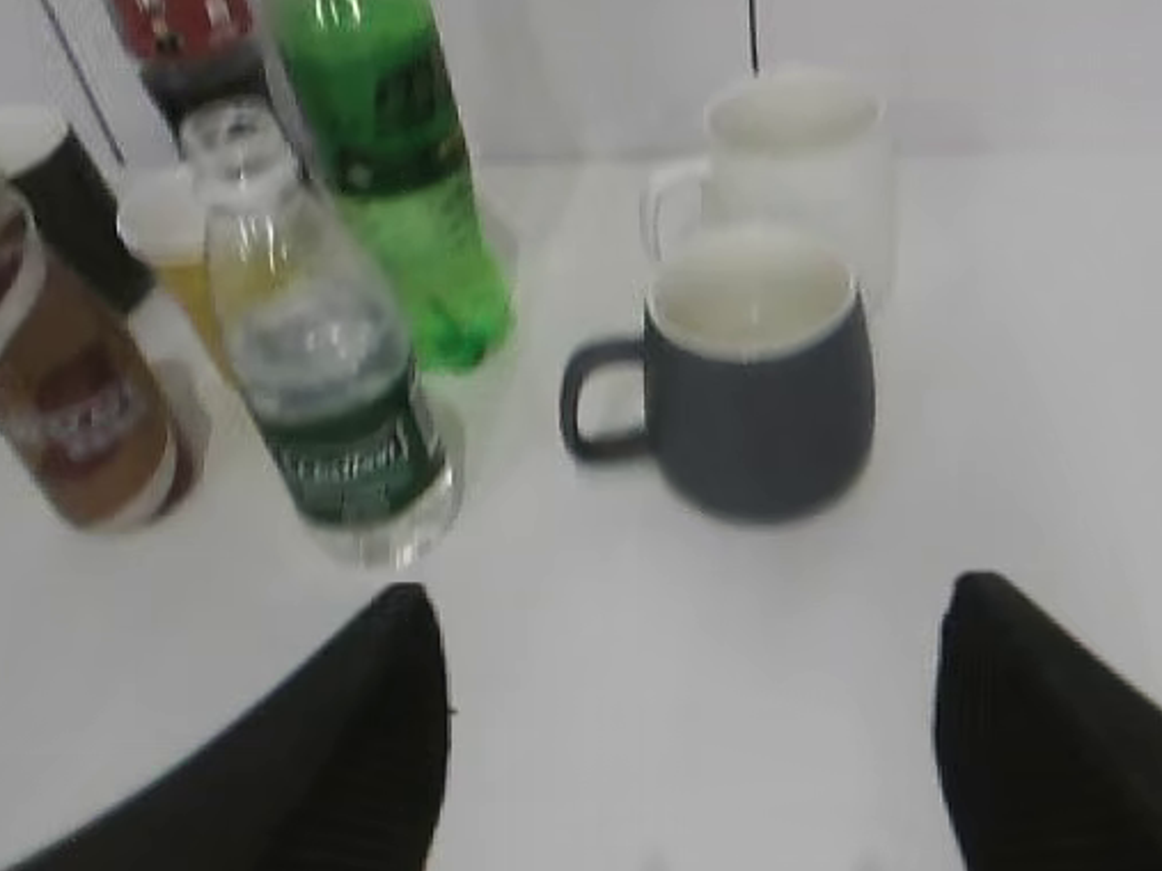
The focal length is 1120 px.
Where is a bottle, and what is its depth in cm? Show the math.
Position in the image: (358, 37)
Edges: (322, 159), (459, 122)
Span in the image = sqrt((459 - 322)**2 + (159 - 122)**2) = 142 px
True span ~ 5.5 cm
Depth = focal length * true span / span in the image = 1120 * 5.5 / 142 = 43.4 cm
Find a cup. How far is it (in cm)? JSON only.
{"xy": [755, 358], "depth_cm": 36.9}
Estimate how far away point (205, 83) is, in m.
0.535
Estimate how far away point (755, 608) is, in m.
0.391
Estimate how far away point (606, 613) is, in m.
0.396
